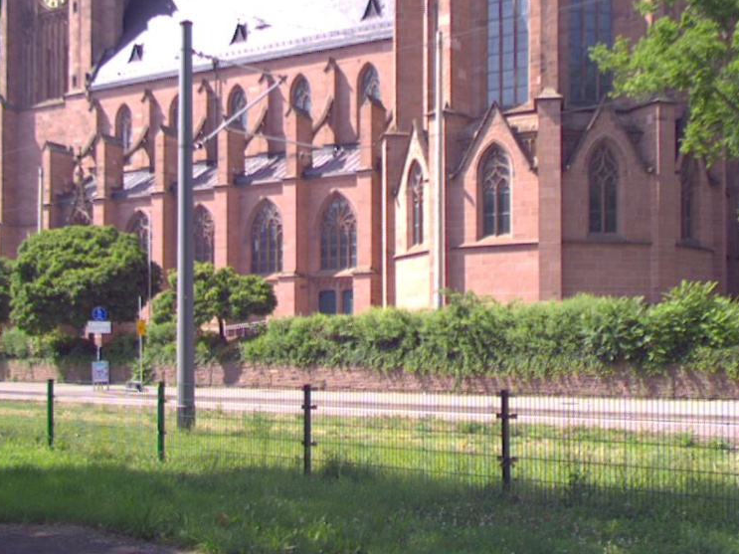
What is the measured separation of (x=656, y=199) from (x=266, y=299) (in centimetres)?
1717

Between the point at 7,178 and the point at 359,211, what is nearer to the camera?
the point at 359,211

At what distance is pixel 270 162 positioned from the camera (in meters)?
65.5

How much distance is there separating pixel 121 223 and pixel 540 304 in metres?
35.0

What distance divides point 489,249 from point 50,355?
25.0 meters

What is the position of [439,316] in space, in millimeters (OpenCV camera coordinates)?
(2537, 1434, 36445)

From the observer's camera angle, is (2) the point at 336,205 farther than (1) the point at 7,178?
No

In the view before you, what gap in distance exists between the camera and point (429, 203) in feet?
143

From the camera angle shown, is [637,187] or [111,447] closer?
[111,447]

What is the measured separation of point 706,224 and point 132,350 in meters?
27.5

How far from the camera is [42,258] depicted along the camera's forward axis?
5052 centimetres

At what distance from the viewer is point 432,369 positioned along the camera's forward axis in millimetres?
36315

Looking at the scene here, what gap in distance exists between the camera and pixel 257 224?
6122 cm

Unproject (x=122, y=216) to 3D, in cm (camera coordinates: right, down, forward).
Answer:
(-1650, -391, 6622)

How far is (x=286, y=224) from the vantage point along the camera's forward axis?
192 feet

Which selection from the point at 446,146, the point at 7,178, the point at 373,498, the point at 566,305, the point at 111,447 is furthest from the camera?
the point at 7,178

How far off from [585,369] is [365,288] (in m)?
24.1

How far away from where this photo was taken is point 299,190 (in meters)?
59.1

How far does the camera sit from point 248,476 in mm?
10675

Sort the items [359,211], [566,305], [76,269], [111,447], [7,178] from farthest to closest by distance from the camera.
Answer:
[7,178], [359,211], [76,269], [566,305], [111,447]

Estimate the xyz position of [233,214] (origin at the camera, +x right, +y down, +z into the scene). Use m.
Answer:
(-8.45, -3.73, 61.59)

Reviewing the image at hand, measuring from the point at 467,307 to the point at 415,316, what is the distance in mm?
2169

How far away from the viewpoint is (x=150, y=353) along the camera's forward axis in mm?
47193
